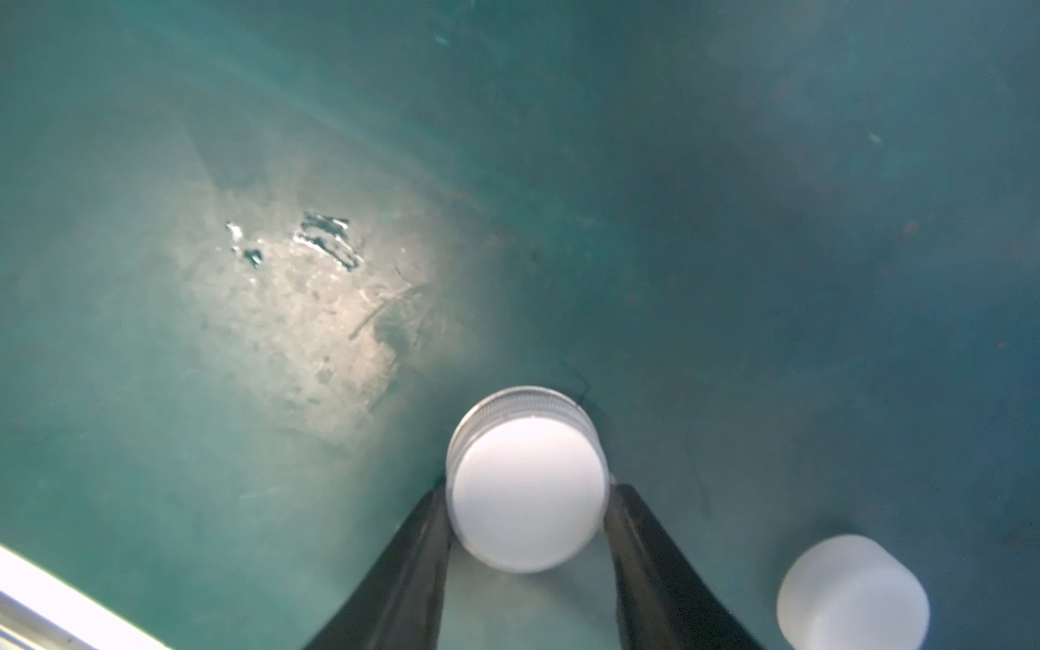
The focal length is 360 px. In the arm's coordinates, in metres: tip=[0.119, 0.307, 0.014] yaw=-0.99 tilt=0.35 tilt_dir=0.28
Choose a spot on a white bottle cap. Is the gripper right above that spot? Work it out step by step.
White bottle cap: pixel (529, 488)
Where the gripper would land: (522, 512)
Gap right in the image ~ 0.000 m
Gap up in the image ~ 0.012 m
Image right, in the arm's axes = (cos(yaw), sin(yaw)) = (cos(-0.99), sin(-0.99)) = (0.549, -0.836)
Image up, in the arm's axes = (-sin(yaw), cos(yaw)) = (0.836, 0.549)
Move = gap right * image right + gap up * image up = 0.000 * (0.549, -0.836) + 0.012 * (0.836, 0.549) = (0.010, 0.007) m
Goal = tip + move = (0.119, 0.307) + (0.010, 0.007) = (0.129, 0.314) m
Length of the move = sqrt(0.010**2 + 0.007**2) = 0.012 m
Lined up (within 0.02 m)? 0.012 < 0.02, so yes
